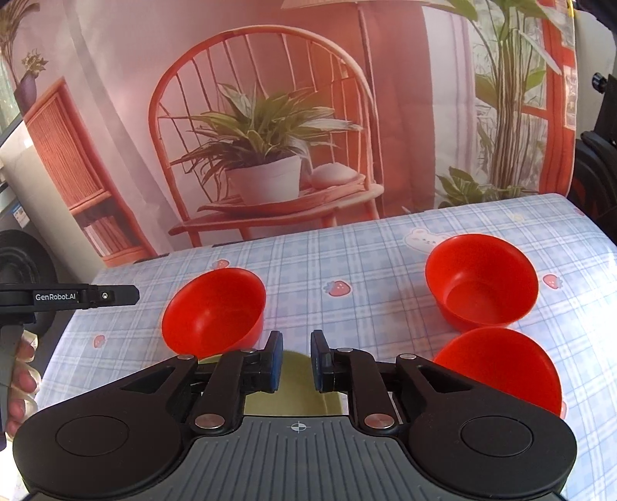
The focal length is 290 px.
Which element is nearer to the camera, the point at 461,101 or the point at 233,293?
the point at 233,293

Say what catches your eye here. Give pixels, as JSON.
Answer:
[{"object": "yellow-green plate", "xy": [293, 385]}]

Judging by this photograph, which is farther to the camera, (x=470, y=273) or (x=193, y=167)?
(x=193, y=167)

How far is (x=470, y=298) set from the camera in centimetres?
26.0

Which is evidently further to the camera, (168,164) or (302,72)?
(168,164)

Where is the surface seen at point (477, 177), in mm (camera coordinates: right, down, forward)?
(381, -194, 496)

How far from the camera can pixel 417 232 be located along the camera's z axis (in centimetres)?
36.3

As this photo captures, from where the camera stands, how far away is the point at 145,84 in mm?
375

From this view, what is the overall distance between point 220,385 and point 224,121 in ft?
1.562

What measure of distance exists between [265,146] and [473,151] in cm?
40.6

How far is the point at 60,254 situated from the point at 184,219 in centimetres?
104.6

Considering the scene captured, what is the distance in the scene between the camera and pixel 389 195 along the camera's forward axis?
21.62 inches

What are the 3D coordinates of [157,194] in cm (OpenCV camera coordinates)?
(-29.1, -15.7, 54.1)

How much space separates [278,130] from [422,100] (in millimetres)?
260

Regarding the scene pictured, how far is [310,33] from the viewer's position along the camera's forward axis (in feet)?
1.086

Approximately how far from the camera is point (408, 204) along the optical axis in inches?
22.08

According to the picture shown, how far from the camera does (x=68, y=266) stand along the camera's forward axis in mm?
1137

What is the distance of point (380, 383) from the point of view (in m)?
0.072
